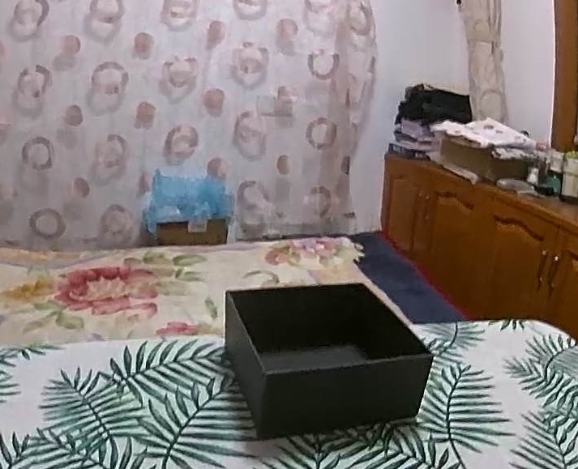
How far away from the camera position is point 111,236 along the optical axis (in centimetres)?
214.7

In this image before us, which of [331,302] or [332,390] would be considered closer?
[332,390]

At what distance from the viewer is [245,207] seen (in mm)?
2311

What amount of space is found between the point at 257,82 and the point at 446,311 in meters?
1.39

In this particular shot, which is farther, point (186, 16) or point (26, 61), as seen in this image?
point (186, 16)

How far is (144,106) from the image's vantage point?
206.5 centimetres

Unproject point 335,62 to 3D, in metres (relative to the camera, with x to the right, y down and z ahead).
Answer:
(0.239, -0.808, 2.244)

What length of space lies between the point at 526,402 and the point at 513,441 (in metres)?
0.06

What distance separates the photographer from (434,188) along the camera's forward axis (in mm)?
2105

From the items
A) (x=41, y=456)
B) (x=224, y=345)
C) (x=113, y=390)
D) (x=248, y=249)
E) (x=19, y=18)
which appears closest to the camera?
(x=41, y=456)

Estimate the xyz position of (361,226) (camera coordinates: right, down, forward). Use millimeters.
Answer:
(375, -49, 2557)

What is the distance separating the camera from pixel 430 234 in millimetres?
2148

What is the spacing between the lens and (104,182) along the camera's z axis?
6.843 feet

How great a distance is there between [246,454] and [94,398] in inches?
5.28

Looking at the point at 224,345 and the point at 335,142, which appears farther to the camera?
the point at 335,142

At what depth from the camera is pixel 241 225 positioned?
7.628 ft

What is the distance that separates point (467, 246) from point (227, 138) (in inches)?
44.14

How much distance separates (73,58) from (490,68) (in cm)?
181.8

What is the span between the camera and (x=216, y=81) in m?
2.14

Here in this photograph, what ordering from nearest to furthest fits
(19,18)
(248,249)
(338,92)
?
(248,249), (19,18), (338,92)

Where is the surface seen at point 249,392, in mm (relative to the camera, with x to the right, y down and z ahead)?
(-27, 114, 348)

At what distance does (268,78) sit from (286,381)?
204.7cm

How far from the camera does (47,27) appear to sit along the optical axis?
5.977ft
